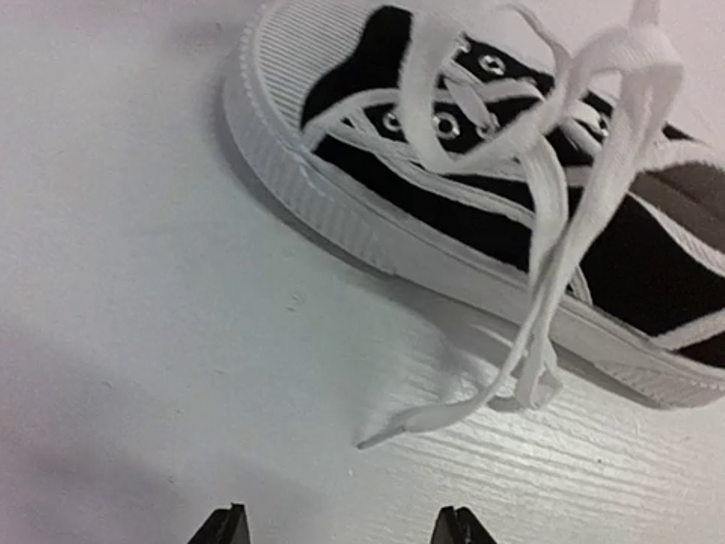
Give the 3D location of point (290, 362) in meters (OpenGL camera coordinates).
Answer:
(-0.025, -0.032, -0.177)

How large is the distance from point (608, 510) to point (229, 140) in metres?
0.212

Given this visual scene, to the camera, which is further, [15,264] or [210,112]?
[210,112]

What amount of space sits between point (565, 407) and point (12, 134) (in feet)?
0.874

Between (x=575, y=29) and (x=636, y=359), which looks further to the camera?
(x=575, y=29)

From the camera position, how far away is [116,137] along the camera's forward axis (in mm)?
199

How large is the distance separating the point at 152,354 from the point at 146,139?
0.301ft

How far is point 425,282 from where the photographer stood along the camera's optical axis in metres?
0.179

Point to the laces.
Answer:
(585, 112)

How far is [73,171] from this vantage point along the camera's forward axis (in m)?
0.192

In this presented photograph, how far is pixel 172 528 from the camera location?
15.4cm

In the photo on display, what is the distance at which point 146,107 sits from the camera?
205 mm

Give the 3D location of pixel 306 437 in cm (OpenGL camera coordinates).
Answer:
(-1.9, -5.7, -16.9)

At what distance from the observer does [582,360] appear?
0.187 meters

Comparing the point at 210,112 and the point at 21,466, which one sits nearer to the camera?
the point at 21,466

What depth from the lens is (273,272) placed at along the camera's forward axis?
18.7 centimetres

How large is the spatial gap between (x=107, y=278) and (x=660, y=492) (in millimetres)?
236

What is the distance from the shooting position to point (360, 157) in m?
0.159
